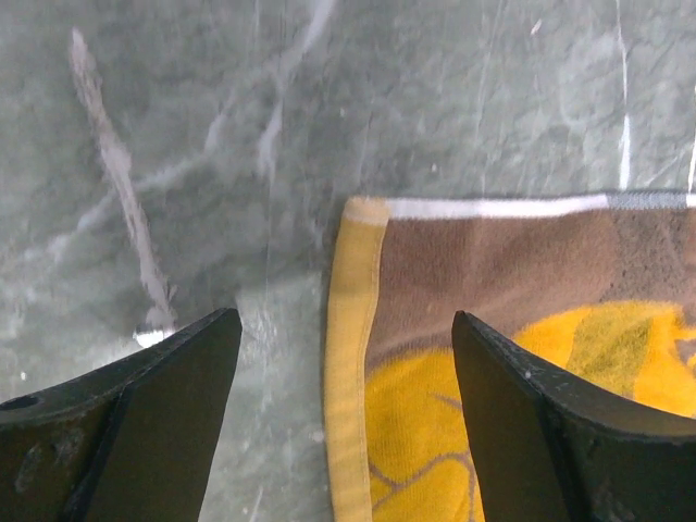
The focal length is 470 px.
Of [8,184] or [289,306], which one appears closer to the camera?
[8,184]

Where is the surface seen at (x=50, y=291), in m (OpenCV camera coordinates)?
(-0.086, 0.009, 0.138)

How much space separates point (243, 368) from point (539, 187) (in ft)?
0.43

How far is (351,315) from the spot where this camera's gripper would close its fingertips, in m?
0.02

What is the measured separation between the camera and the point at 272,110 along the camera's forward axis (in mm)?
139

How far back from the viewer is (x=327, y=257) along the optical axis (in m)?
0.16

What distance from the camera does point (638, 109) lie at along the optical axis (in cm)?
18.0

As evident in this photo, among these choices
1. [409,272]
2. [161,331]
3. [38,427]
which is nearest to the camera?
[38,427]

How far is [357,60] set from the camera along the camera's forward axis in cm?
14.1

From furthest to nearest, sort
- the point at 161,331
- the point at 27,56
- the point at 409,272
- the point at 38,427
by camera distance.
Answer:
the point at 409,272
the point at 161,331
the point at 27,56
the point at 38,427

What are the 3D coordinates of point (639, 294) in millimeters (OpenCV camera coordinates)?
(139, 16, 216)

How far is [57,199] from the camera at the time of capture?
0.13m

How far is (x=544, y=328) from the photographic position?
20.4cm

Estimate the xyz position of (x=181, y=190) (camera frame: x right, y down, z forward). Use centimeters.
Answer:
(-4.9, -2.1, 13.9)

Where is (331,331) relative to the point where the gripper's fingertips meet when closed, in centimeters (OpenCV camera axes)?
(-0.5, 0.7, 1.9)

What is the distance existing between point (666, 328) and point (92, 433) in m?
0.25

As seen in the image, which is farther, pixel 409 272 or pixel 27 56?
pixel 409 272

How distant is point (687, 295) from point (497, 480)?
0.624 feet

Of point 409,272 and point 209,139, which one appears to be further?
point 409,272

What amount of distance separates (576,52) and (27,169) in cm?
17.7

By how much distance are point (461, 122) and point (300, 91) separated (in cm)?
5.6

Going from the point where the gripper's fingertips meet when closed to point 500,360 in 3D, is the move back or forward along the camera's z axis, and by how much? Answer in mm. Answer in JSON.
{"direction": "back", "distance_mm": 50}

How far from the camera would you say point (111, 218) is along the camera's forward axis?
0.14m

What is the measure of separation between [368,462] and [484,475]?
0.306 ft

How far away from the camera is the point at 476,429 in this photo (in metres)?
0.12

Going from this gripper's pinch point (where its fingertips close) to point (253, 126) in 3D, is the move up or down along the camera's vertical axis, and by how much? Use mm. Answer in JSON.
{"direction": "up", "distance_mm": 58}

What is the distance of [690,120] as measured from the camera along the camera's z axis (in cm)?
19.0
